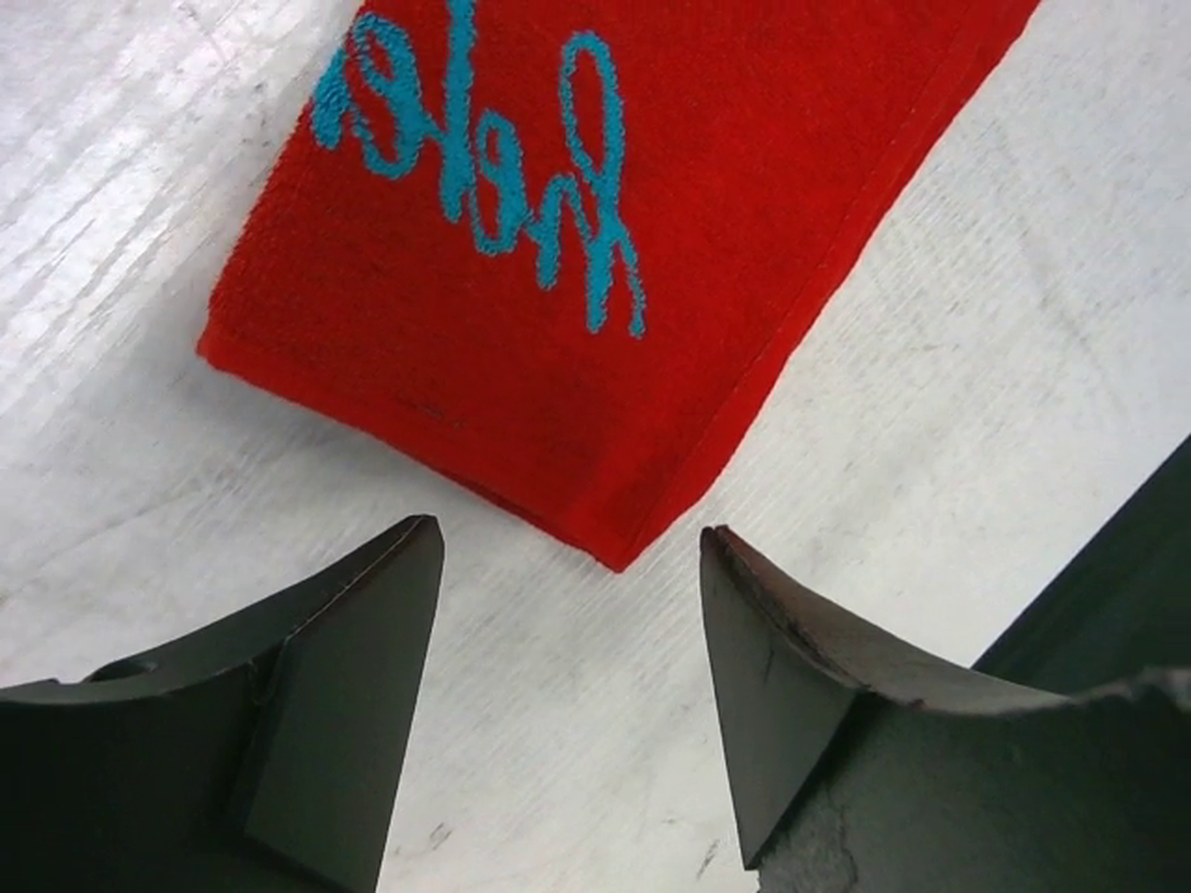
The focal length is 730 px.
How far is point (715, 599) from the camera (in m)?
0.13
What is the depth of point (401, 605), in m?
0.12
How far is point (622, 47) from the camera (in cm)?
15.0
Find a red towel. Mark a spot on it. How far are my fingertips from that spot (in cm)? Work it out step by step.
Where the fingertips would meet: pixel (567, 539), depth ~ 14.9 cm
Red towel: pixel (551, 231), depth ~ 15.8 cm
Forward = object depth - fingertip depth = 15.8 - 14.9 = 0.9 cm
Right of the fingertips ~ -0.4 cm
Down from the fingertips ~ -6.5 cm
Straight-line distance = sqrt(forward**2 + right**2 + down**2) = sqrt(0.9**2 + (-0.4)**2 + (-6.5)**2) = 6.6 cm
